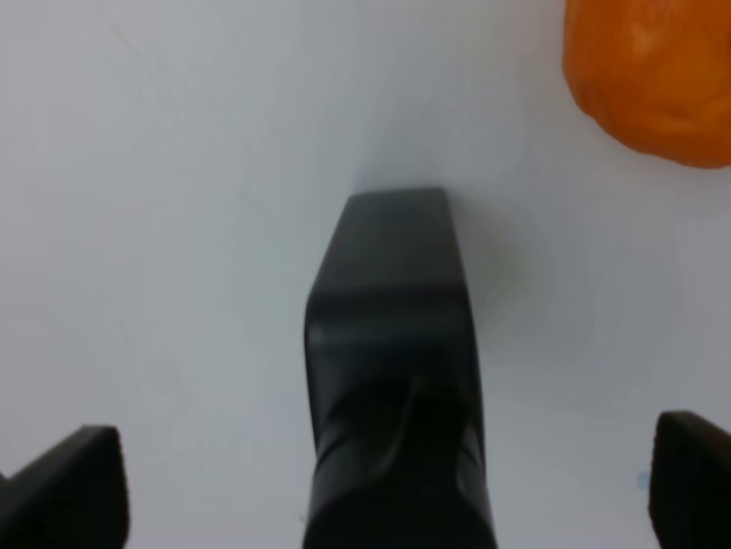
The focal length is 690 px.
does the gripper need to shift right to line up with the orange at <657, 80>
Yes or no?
yes

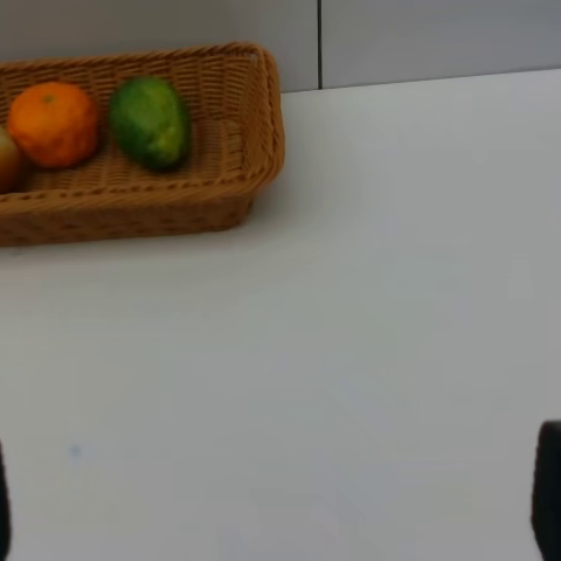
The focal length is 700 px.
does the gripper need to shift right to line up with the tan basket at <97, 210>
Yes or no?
no

